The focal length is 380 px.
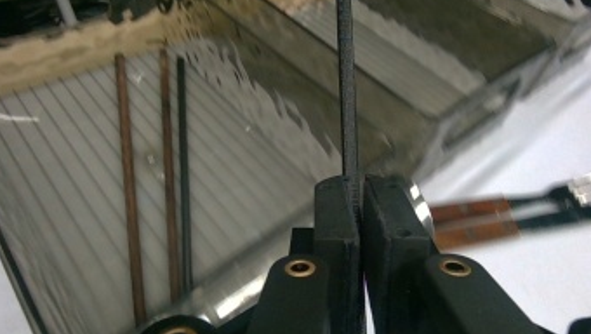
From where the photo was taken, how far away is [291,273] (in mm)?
69

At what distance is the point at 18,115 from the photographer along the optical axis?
0.903ft

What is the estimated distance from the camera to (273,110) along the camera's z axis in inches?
9.99

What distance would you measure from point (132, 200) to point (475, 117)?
22.8cm

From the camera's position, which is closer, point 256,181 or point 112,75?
point 256,181

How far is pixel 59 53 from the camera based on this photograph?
0.30 m

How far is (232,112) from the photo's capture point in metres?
0.29

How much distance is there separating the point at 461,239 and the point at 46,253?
241 mm

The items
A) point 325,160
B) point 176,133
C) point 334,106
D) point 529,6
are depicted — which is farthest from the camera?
point 529,6

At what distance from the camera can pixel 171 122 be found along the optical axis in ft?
0.93

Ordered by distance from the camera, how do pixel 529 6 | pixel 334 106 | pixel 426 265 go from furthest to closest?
pixel 529 6, pixel 334 106, pixel 426 265

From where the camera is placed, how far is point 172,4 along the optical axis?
30.8 centimetres

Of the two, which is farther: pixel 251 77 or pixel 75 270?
pixel 251 77

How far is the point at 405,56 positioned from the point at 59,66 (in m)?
0.30

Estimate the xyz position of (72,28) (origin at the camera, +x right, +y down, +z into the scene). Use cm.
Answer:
(-16.7, -10.3, 29.7)

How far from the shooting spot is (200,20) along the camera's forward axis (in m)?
0.28

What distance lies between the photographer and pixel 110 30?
315 mm

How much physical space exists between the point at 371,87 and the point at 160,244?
15.0cm

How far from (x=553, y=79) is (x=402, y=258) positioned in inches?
15.62

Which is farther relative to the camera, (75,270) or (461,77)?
(461,77)

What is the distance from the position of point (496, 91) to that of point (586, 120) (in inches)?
6.76

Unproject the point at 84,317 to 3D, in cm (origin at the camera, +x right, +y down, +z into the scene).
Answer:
(-10.5, 7.5, 19.2)

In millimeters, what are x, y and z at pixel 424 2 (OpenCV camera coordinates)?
(116, -146, 334)
